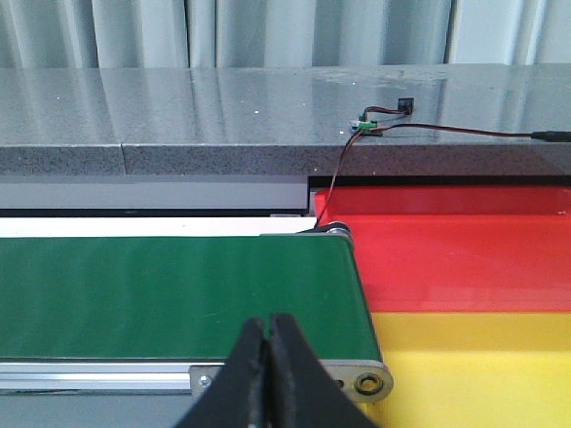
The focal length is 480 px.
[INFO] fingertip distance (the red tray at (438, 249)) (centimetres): 44.0
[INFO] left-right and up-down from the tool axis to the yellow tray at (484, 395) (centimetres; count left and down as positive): (-14.7, 15.7)
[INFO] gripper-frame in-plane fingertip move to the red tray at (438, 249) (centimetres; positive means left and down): (-18.2, 13.7)
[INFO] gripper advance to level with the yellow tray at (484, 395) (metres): 0.173
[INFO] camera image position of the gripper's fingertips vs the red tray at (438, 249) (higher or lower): lower
